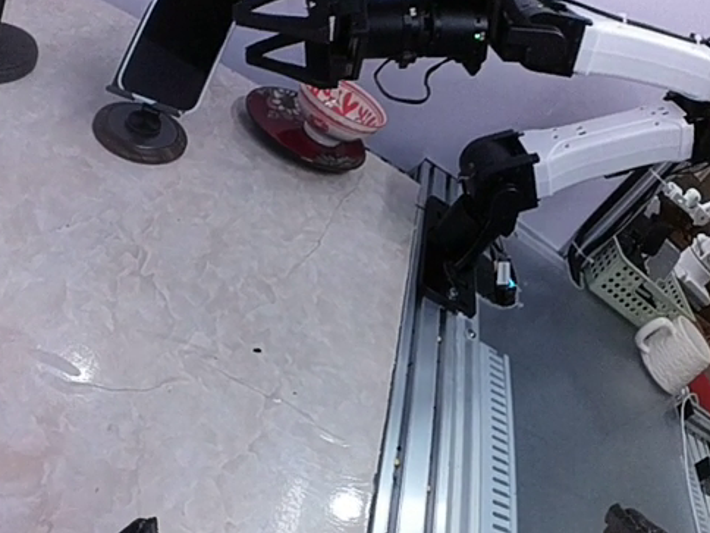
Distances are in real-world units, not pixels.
Prompt: Report the point-to-point distance between pixel column 527, row 197 and pixel column 204, row 184. No need to be exact. Reply in plain English.
Response: About 31 centimeters.

Prompt: How far away does pixel column 703, row 81 sit from the point where this was shot? No need to be exact. Reply in plain English.
Response: 42 centimeters or so.

Prompt: farther from camera: pixel column 414, row 30 than pixel column 500, row 316? True or false?
Response: false

Prompt: Depth reading at pixel column 204, row 184? No need to be exact. Reply in plain English.
Response: It's about 45 centimeters away.

Prompt: Check: pixel column 11, row 113 nearer than 91 centimeters to camera? True or false?
Response: true

Prompt: How far into the scene is pixel column 527, row 197, counting from the camera? No need to be exact. Reply in plain English.
Response: Depth: 50 centimeters.

